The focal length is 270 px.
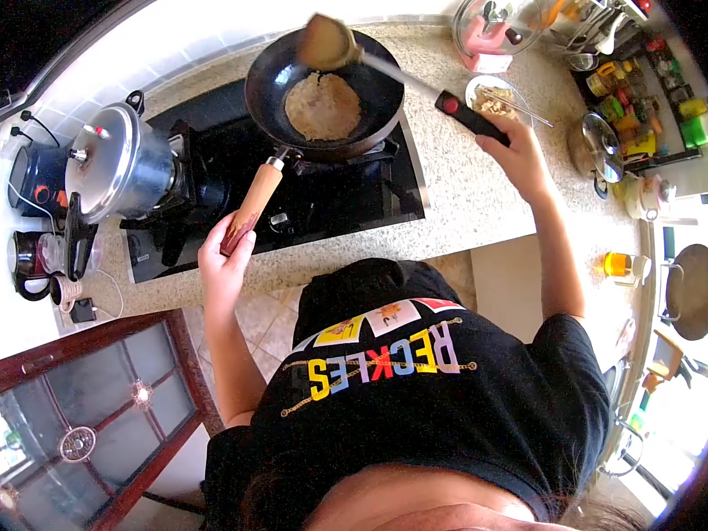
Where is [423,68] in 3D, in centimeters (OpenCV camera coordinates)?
(18.9, -49.1, 54.2)

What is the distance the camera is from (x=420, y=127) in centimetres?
55.3

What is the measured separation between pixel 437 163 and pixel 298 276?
396 millimetres

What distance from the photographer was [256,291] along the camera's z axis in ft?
1.862

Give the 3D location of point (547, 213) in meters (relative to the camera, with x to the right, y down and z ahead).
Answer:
(0.229, -0.058, 0.258)

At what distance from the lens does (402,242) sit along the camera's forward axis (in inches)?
22.58

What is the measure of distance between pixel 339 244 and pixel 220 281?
296 mm

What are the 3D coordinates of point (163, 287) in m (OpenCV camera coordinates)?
(-0.470, 0.059, 0.555)

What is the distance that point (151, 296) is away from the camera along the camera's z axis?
55.7 centimetres

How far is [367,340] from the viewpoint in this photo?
23.5 cm

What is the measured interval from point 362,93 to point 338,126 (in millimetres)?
94

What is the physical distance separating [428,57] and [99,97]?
3.204 ft

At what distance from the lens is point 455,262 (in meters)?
1.329

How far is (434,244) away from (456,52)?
0.556 metres

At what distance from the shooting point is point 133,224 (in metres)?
0.530

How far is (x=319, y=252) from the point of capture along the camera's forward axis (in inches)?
22.44

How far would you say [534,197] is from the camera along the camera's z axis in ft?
0.864
